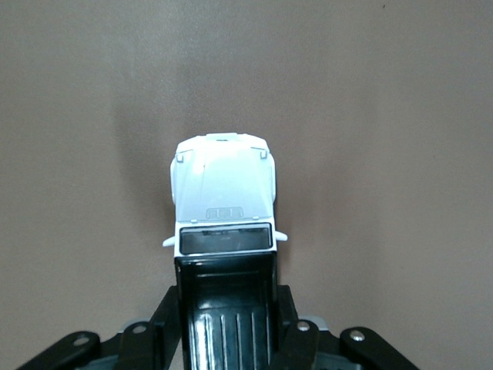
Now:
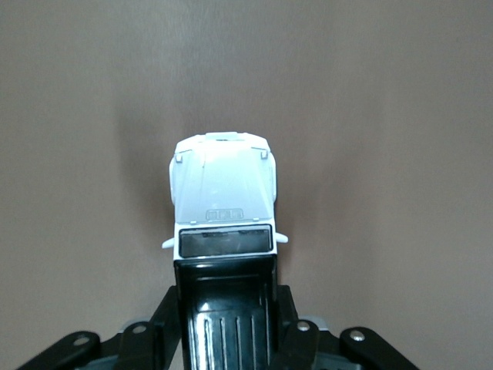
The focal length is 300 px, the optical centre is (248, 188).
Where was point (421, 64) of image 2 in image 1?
[398, 182]
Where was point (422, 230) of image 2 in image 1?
[406, 330]
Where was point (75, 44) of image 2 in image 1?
[77, 182]
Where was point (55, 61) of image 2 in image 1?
[59, 197]
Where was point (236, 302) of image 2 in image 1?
moved
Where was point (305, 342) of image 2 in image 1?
on the gripper
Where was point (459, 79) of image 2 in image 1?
[433, 193]
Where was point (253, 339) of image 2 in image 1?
moved
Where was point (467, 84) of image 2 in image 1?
[441, 197]
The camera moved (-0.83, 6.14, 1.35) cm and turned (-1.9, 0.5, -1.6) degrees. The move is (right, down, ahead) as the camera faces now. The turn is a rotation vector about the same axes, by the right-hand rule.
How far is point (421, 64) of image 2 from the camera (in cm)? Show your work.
Match in image 1: (398, 182)
Lens distortion: small
With the camera's turn undone = (398, 182) rotated by (1.9, -0.5, 1.6) degrees = (395, 176)
Disparity in y = 176 - 64 = 112 px
Pixels from centre = 176 - 188 = -12 px
Depth = (focal length * move down - pixels from centre * move ahead) / disparity = (300 * 6.14 - (-12) * 1.35) / 112 = (1842 - (-16.2)) / 112 = 1858.2 / 112 = 16.6 cm
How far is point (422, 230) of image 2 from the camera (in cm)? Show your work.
Match in image 1: (406, 330)
Lens distortion: small
With the camera's turn undone = (406, 330) rotated by (1.9, -0.5, 1.6) degrees = (397, 322)
Disparity in y = 322 - 230 = 92 px
Pixels from centre = 322 - 188 = 134 px
Depth = (focal length * move down - pixels from centre * move ahead) / disparity = (300 * 6.14 - 134 * 1.35) / 92 = (1842 - 180.9) / 92 = 1661.1 / 92 = 18.1 cm
